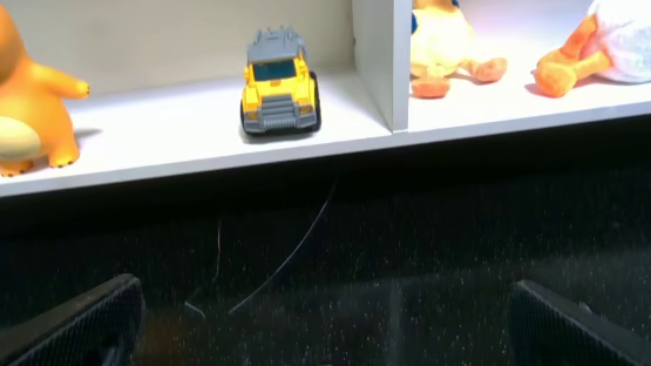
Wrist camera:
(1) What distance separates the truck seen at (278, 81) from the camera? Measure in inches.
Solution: approx. 11.3 inches
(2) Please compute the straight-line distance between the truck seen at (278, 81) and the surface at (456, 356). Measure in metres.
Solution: approx. 0.225 metres
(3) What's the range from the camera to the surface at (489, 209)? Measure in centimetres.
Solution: approx. 37.0 centimetres
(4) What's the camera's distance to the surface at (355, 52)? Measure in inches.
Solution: approx. 17.0 inches
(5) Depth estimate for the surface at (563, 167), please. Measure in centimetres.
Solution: approx. 42.0 centimetres
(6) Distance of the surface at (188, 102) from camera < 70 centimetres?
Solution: yes
